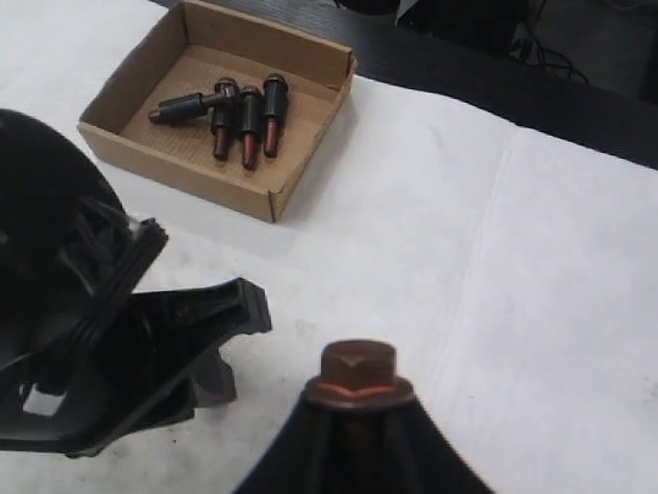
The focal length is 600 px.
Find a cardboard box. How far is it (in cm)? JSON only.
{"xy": [181, 174], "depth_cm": 43.2}
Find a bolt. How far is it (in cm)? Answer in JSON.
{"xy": [359, 367], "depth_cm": 11.1}
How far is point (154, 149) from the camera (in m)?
0.470
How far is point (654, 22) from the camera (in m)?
1.621
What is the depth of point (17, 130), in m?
0.165
